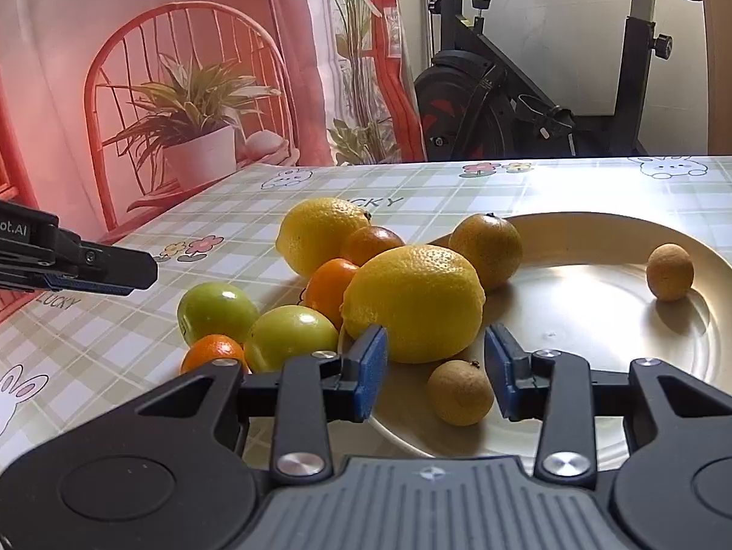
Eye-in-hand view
If the dull orange fruit located at 215,346 is dragged toward the lemon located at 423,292, which side of the dull orange fruit located at 215,346 trails, left or right?
Options: left | right
left

If this photo were rotated a quarter turn anticlockwise, which part would the plate located at 579,294 end up in, bottom or top?
Options: top | bottom
top

On a centred gripper, which side is a bumper pad against the plate located at 579,294 least needed, left or right?
Options: left | right
left

To tow the dull orange fruit located at 215,346 farther from the lemon, which way should the robot drag it, right or left?
Options: left | right
left

Suppose the photo is turned upside down. Does the small brown fruit located at 460,393 end up nearer the bottom than the lemon?
Options: no | yes
no

If a scanner read this picture from top to bottom, which of the lemon or the small brown fruit located at 460,393 would get scanned last?
Options: the lemon | the small brown fruit
the small brown fruit

